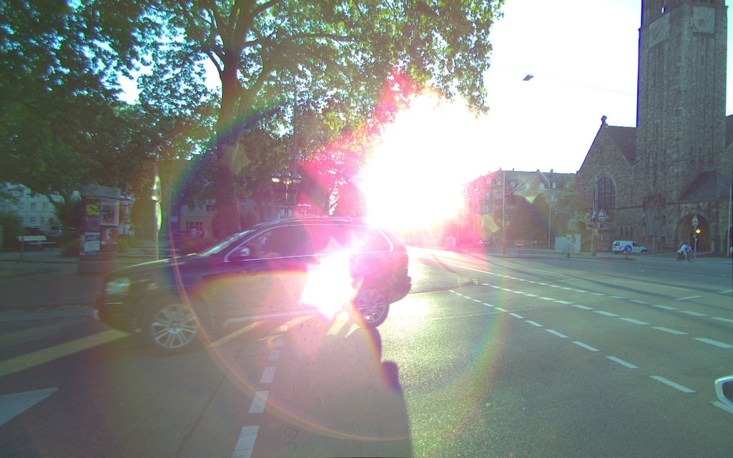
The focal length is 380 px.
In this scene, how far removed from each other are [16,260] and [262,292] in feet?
51.5

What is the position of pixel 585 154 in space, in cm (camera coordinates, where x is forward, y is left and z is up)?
(6740, -3884, 1329)

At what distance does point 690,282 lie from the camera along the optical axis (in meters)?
13.5

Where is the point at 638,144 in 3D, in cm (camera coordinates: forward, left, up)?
(5592, -4006, 1249)

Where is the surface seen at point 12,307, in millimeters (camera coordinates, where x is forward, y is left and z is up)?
(7602, 7214, -1470)

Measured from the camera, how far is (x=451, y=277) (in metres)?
13.7

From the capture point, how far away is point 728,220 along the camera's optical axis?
148ft

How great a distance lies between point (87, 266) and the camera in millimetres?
12030

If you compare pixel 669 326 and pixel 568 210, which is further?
pixel 568 210

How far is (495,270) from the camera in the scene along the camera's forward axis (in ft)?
58.0

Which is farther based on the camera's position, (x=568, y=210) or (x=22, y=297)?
(x=568, y=210)

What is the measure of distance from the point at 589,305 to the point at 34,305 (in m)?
11.9

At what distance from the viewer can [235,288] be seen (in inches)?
210

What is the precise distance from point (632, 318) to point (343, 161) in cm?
4979

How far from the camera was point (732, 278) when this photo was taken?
15.4 m

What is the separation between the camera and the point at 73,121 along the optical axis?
1493 cm

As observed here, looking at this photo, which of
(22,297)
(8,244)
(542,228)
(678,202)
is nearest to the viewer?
(22,297)

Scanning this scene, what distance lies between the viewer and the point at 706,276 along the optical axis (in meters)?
16.1

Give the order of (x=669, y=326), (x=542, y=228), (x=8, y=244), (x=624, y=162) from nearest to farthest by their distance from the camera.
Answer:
(x=669, y=326) → (x=8, y=244) → (x=624, y=162) → (x=542, y=228)

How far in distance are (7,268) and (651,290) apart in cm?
2035

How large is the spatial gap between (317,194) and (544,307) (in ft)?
138

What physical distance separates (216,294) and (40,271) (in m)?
11.0

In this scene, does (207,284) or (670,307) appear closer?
(207,284)
